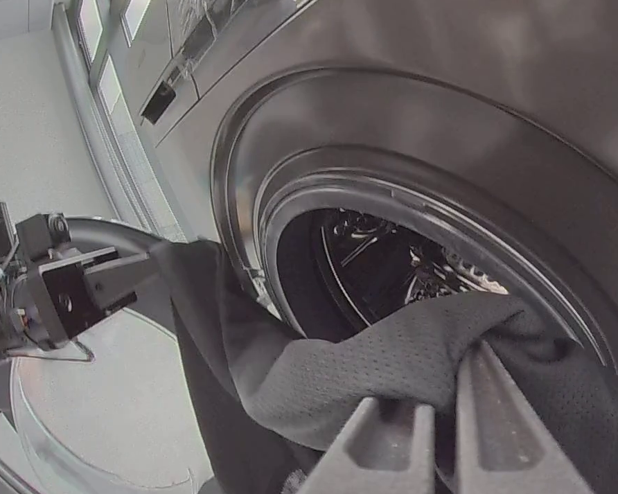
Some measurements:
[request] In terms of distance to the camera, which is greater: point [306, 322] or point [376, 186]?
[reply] It's point [306, 322].
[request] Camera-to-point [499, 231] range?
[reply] I'd estimate 15.3 centimeters.
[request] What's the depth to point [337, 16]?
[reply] It's 14.3 centimeters away.
